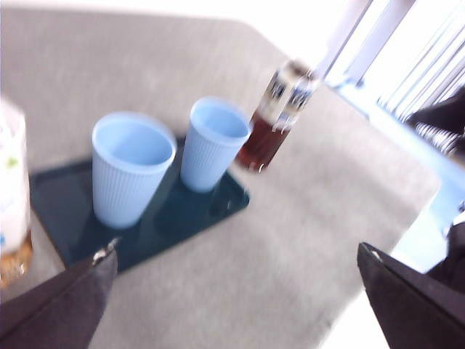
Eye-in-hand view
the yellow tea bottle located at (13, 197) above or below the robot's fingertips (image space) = above
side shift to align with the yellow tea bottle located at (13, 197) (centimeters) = left: 17.9
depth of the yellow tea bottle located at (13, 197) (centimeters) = 26.2
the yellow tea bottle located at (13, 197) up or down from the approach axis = down
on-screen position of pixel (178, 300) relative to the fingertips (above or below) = below
